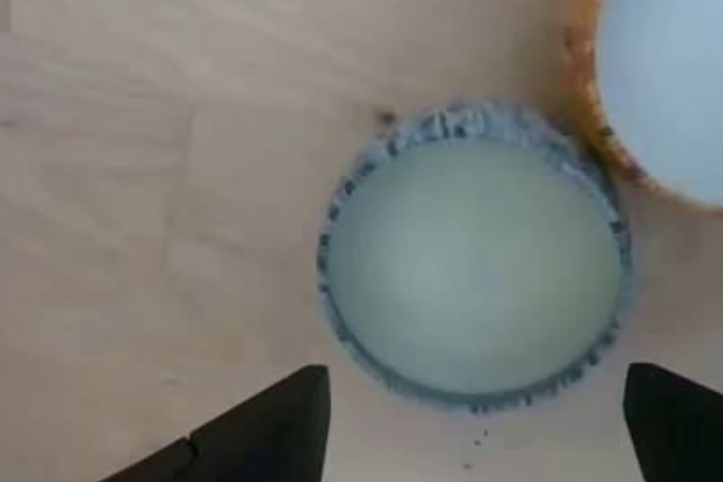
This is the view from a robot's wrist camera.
Because of the blue-patterned candle cup, which side of the frame is the safe lane, right or left?
left
If this photo were flipped top to bottom, which half would the blue-patterned candle cup appear in, left or right?
right
